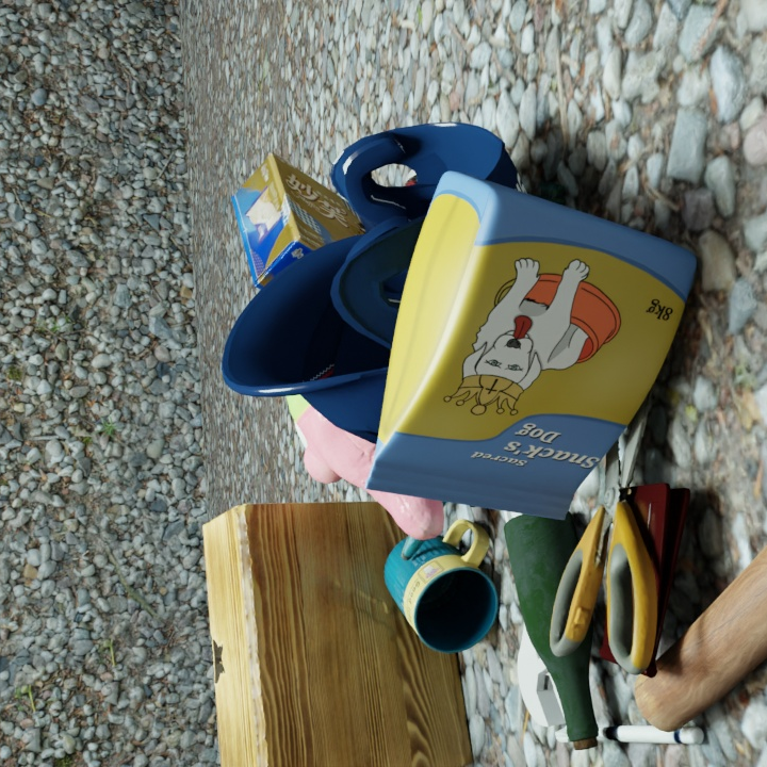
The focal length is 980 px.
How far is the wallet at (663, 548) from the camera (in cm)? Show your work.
Opposite edges: (639, 484), (612, 660)
Physical size across the line of sight: about 11.4 cm
Size in the image = sqrt((639 - 612)^2 + (660 - 484)^2) = 178 px
Depth = focal length * physical size / size in the image = 980 * 11.4 / 178 = 62.8 cm
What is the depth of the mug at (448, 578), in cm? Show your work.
Opposite edges: (457, 520), (456, 652)
Physical size across the line of sight: about 12.7 cm
Size in the image = sqrt((457 - 456)^2 + (652 - 520)^2) = 132 px
Depth = focal length * physical size / size in the image = 980 * 12.7 / 132 = 94.3 cm
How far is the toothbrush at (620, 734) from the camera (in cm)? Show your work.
Opposite edges: (552, 733), (704, 735)
Physical size across the line of sight: about 10.8 cm
Size in the image = sqrt((704 - 552)^2 + (735 - 733)^2) = 152 px
Depth = focal length * physical size / size in the image = 980 * 10.8 / 152 = 69.6 cm
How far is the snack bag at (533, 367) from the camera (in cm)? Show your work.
Opposite edges: (572, 209), (473, 506)
Physical size across the line of sight: about 20.1 cm
Size in the image = sqrt((572 - 473)^2 + (506 - 209)^2) = 313 px
Depth = focal length * physical size / size in the image = 980 * 20.1 / 313 = 62.9 cm
